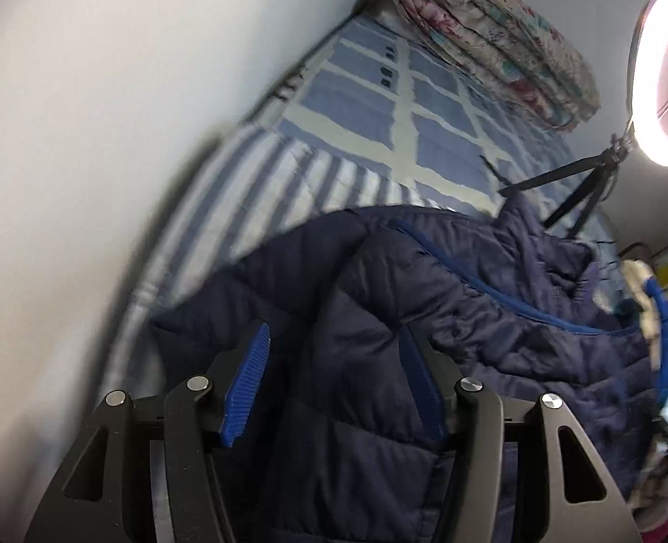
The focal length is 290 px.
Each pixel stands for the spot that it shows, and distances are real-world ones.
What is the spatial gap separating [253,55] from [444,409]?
0.258m

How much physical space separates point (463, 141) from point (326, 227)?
0.319 metres

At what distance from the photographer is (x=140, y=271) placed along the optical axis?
0.514 ft

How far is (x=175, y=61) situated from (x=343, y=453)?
0.199m

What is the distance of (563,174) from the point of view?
28.1 cm

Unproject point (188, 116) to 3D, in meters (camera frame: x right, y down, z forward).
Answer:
(-0.088, -0.092, 0.142)

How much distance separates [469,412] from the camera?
62mm

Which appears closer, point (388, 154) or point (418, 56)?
point (388, 154)

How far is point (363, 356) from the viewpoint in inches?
5.49

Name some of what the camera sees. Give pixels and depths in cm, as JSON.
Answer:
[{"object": "navy quilted jacket", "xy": [497, 324], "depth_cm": 19.7}]

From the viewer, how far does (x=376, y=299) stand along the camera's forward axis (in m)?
0.163

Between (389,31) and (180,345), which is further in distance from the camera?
(389,31)

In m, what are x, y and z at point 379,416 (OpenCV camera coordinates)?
(0.022, 0.069, 0.126)

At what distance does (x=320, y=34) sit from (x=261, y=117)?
27.0cm

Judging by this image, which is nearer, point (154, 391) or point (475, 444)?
point (475, 444)

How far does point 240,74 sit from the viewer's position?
0.182m

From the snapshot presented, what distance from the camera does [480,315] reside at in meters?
0.194

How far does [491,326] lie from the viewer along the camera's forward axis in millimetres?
194
